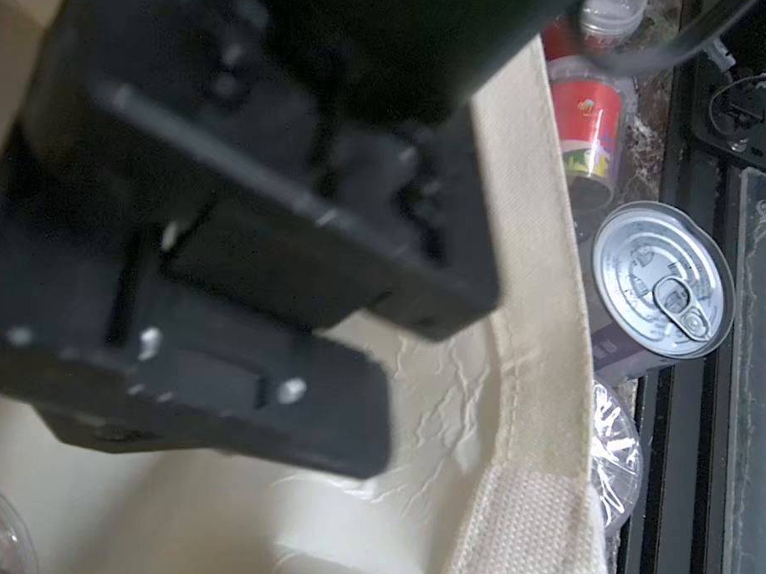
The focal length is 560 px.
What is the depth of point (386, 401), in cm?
9.7
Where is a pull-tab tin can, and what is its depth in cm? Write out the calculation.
Position in the image: (658, 279)
Edge pixels: (649, 202), (667, 364)
Apparent size = √((667 − 649)² + (364 − 202)²) = 163 px
Physical size ≈ 7.6 cm
Depth = focal length × physical size / apparent size = 560 × 7.6 / 163 = 26.1 cm
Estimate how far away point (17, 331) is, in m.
0.060
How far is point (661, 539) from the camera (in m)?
0.311
